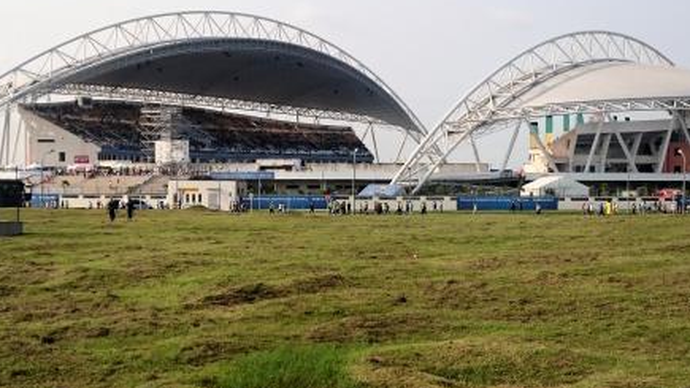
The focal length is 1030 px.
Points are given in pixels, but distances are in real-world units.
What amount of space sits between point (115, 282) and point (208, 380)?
980 cm

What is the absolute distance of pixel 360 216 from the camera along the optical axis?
6226 cm

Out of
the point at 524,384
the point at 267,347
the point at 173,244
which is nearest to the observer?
the point at 524,384

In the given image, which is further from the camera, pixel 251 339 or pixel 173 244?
pixel 173 244

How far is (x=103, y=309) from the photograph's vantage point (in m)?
18.3

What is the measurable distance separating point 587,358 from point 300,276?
9955 millimetres

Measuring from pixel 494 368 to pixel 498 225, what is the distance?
33.9 m

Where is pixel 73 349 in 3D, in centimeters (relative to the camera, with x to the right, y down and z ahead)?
(-385, 221, 1465)

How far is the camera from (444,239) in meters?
36.2

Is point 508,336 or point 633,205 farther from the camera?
point 633,205

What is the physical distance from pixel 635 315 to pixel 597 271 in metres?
6.39

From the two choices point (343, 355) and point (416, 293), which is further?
point (416, 293)

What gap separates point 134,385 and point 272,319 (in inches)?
184

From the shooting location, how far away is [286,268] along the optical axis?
973 inches

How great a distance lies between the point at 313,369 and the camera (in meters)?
13.2

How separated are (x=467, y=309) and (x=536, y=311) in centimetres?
121

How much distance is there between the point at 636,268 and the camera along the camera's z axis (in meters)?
23.7

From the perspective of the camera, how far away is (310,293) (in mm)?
19817

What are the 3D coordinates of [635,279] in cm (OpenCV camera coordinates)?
(602, 178, 2139)

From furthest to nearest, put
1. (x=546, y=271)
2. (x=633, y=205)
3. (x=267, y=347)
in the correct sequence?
(x=633, y=205)
(x=546, y=271)
(x=267, y=347)

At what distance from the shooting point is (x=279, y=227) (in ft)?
154

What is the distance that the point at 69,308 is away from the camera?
18.5 meters

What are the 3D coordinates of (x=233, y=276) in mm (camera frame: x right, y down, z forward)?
(-2449, 1820, 22780)
